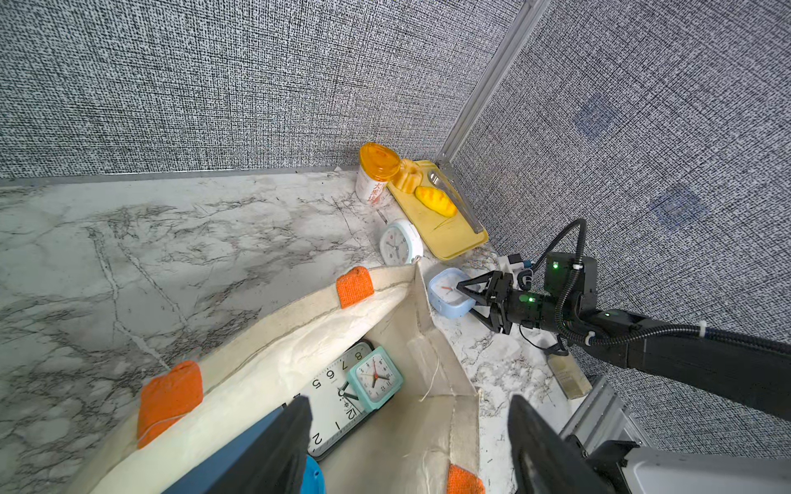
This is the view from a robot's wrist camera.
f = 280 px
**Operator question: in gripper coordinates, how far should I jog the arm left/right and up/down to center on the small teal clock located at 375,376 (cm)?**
left: 4.1; down: 23.1

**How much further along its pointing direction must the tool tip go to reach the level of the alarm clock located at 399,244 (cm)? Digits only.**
42.2

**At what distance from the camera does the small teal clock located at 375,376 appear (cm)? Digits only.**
38.6

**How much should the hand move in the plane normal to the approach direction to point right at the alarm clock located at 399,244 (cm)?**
left: 0.9; down: 14.2

